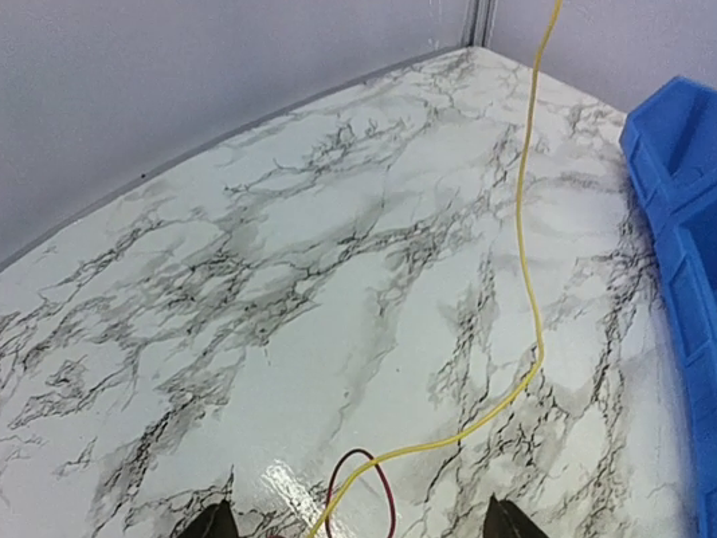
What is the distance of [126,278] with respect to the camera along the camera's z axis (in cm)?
31.0

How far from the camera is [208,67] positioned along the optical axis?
0.402 m

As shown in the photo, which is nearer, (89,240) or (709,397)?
(709,397)

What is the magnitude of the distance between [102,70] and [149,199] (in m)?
0.126

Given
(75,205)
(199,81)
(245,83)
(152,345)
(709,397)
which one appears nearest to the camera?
(709,397)

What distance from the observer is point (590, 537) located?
19.1 centimetres

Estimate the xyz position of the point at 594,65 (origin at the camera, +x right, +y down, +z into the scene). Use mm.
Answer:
(332, -293, 542)

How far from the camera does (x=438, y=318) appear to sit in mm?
288

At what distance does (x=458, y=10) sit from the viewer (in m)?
0.603

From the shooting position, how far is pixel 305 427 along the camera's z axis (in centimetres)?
23.9

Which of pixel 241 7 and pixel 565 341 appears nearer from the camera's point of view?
pixel 565 341

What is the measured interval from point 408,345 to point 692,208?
0.749ft

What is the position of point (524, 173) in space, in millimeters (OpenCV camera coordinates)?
(153, -89, 396)

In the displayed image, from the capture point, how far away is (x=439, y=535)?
198 millimetres

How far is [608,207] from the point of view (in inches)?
14.49

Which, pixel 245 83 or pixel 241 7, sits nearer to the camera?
pixel 241 7

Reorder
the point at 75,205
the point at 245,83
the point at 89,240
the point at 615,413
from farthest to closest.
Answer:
the point at 245,83, the point at 75,205, the point at 89,240, the point at 615,413

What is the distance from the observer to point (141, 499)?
20.6cm

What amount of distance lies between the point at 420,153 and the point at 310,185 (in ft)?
0.361

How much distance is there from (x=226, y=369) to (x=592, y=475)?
225 mm

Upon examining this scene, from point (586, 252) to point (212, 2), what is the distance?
15.59 inches

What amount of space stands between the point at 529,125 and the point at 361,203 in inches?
8.64

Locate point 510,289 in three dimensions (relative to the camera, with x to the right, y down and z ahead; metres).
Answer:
(0.106, 0.013, 0.304)
